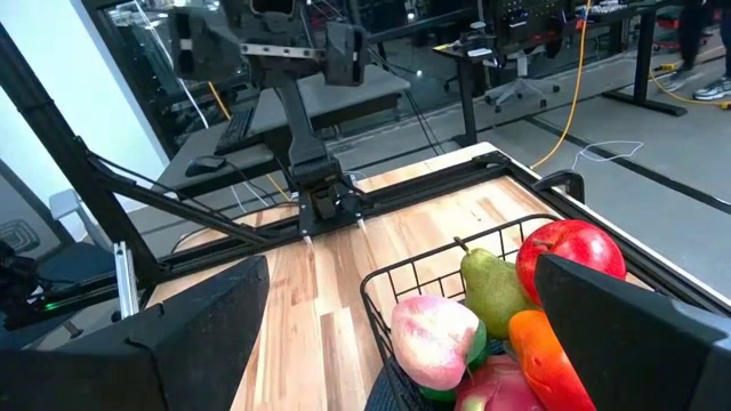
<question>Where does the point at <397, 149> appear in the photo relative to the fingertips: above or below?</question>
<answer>Above</answer>
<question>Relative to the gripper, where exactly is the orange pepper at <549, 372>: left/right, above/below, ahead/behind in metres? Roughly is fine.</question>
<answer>Right by 0.11 m, down by 0.14 m, forward by 0.10 m</answer>
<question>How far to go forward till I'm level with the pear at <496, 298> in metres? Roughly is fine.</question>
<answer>~0.19 m</answer>
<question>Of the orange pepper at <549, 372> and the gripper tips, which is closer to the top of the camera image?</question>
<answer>The gripper tips</answer>
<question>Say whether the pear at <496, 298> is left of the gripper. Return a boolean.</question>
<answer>False</answer>
